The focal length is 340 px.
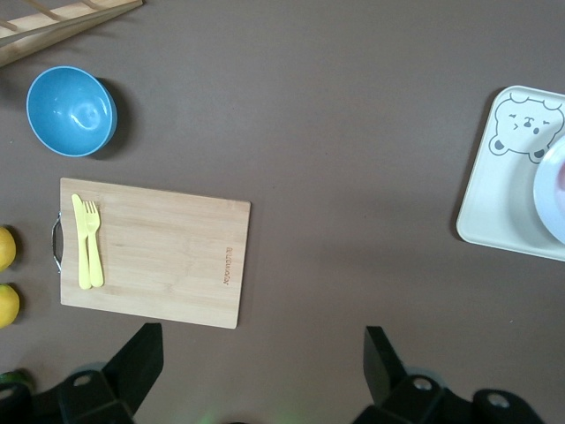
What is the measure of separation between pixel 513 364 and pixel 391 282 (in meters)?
0.29

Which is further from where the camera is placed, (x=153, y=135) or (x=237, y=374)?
(x=237, y=374)

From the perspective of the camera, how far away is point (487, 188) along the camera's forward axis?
1.909ft

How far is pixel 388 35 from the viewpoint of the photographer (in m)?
0.54

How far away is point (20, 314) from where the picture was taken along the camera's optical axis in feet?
2.13

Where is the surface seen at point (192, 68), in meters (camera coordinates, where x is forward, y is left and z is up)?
(0.557, 0.151, 0.241)

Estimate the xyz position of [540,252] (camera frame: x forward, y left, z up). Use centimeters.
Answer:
(60.0, -45.2, -6.5)

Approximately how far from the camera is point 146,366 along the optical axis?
0.13 meters

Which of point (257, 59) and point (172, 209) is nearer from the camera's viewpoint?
point (257, 59)

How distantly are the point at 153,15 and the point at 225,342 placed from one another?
0.58 m

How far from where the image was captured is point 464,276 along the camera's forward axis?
2.022 feet

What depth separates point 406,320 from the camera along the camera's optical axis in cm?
63.5

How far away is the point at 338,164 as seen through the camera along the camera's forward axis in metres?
0.58

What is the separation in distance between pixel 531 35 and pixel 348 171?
355 millimetres

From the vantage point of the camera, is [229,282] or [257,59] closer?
[257,59]

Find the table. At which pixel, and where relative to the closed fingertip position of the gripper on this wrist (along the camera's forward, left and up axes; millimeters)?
[335,221], offset (438, -99, 53)

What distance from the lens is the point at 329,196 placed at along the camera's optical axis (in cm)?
59.4

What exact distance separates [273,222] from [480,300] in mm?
408
